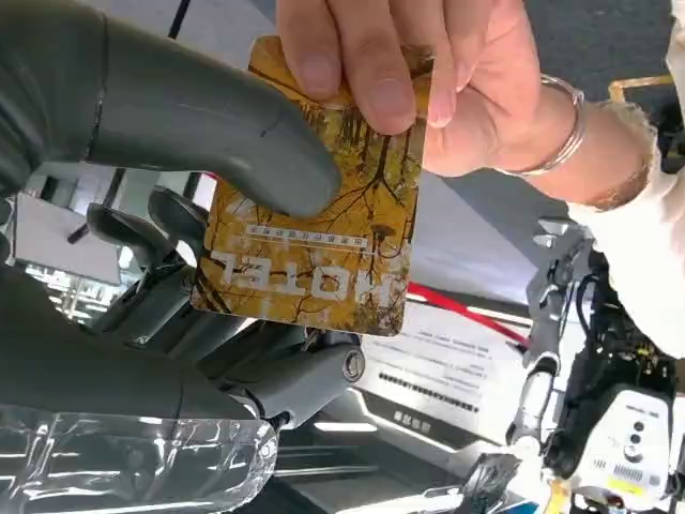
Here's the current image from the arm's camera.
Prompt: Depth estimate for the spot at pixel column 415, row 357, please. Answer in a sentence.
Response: That's 7.6 m.

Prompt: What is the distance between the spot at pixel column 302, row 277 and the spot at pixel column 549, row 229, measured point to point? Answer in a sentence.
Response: They're about 3.6 m apart.

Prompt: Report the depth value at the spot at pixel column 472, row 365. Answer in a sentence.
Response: I'd say 7.3 m.

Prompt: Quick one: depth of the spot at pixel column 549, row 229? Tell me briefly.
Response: 3.4 m or so.

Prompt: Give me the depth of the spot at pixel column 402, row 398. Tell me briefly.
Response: Around 7.5 m.

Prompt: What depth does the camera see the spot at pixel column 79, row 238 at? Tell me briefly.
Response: Maybe 1.3 m.

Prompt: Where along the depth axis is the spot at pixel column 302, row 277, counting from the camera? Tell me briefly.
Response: About 0.1 m from the camera.

